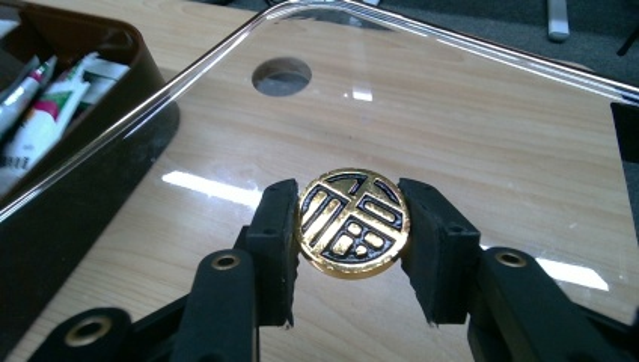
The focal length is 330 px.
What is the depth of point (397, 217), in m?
0.086
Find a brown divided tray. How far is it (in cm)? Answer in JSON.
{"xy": [50, 231], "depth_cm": 16.9}
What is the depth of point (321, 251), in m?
0.083
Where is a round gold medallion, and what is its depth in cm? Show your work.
Location: (353, 223)
Endpoints: (299, 223), (409, 223)
Apparent size = 409 − 299 = 110 px
True size ≈ 2.9 cm
Distance = focal length × true size / apparent size = 330 × 2.9 / 110 = 8.7 cm
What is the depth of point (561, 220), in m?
0.197
